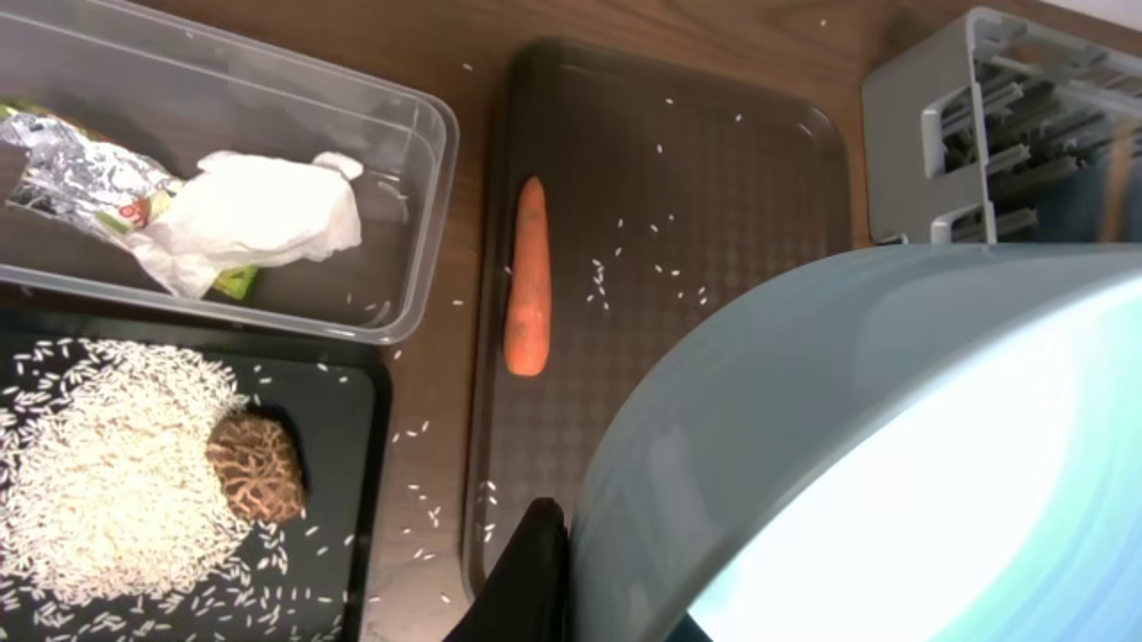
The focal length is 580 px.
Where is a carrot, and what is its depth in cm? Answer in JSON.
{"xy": [529, 302], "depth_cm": 36.9}
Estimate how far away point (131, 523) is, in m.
0.299
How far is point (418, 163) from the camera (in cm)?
34.8
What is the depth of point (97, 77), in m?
0.310
